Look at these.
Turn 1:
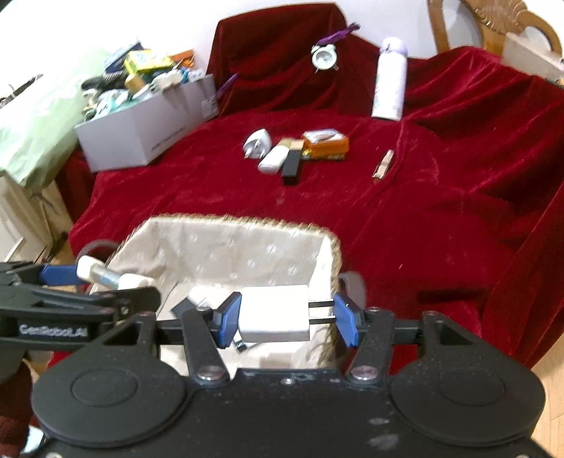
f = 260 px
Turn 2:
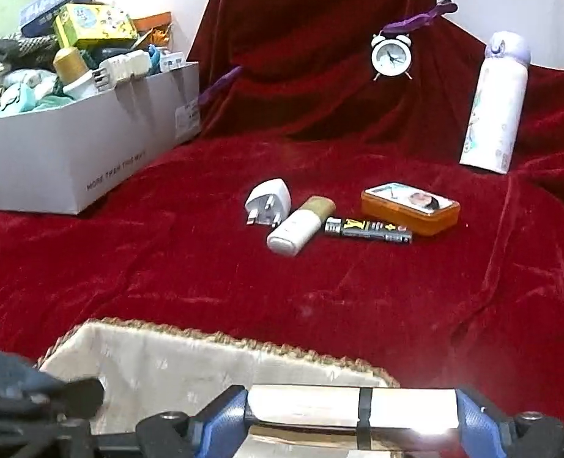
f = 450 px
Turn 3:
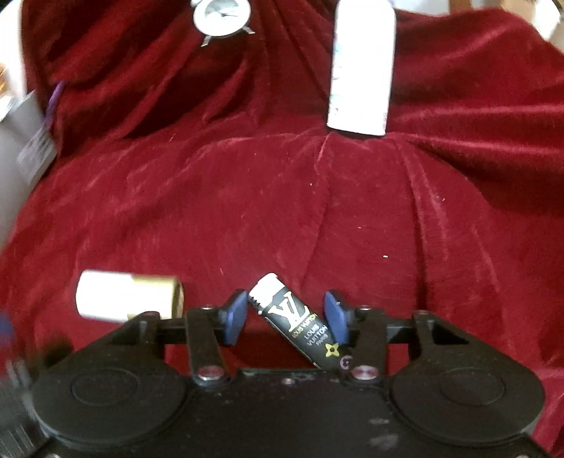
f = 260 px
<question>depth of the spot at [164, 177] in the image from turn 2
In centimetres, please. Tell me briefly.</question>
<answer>About 54.1 centimeters from the camera.</answer>
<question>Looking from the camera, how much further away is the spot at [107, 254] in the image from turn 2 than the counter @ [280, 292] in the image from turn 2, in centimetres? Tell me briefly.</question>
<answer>Around 7.0 centimeters deeper.</answer>
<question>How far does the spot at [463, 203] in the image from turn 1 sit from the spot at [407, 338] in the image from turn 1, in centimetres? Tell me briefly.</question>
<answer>24.2 centimeters</answer>
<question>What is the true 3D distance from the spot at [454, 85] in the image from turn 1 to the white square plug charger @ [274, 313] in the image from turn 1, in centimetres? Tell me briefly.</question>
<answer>~50.4 centimeters</answer>
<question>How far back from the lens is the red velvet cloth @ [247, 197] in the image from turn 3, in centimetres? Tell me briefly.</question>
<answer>Close to 19.7 centimeters.</answer>
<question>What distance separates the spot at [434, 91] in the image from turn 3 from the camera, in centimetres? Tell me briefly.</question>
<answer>Somewhere near 22.1 centimeters.</answer>
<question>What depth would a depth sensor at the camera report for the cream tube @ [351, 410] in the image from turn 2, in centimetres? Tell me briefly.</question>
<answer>Somewhere near 12.0 centimeters.</answer>
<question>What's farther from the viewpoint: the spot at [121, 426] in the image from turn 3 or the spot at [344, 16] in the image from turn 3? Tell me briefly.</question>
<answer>The spot at [344, 16] in the image from turn 3, it's more distant.</answer>
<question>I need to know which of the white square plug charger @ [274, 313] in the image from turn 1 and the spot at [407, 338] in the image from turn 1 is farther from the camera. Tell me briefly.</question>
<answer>Probably the white square plug charger @ [274, 313] in the image from turn 1.</answer>
